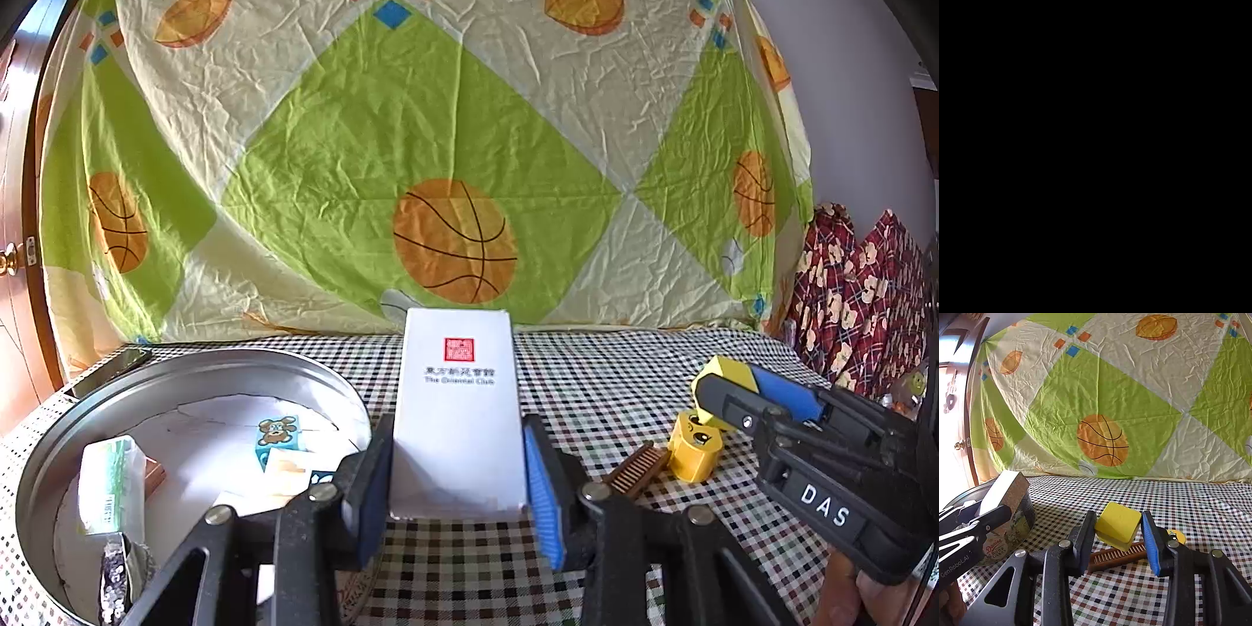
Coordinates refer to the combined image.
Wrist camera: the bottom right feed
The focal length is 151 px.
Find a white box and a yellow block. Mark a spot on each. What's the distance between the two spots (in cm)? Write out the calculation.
White box: pixel (1002, 493), depth: about 13.1 cm
Yellow block: pixel (1118, 525), depth: about 10.6 cm
Difference across the image: about 12.8 cm
Depth difference = 13.1 - 10.6 = 2.5 cm
Distance = sqrt(difference across the image^2 + depth difference^2) = sqrt(12.8^2 + 2.5^2) = 13.0 cm
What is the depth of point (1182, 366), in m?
0.309
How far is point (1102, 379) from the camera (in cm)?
36.1
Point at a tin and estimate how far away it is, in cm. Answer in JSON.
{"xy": [1017, 525], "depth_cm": 20.4}
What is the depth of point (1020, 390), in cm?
40.1
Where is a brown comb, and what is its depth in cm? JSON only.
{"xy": [1116, 555], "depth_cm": 18.8}
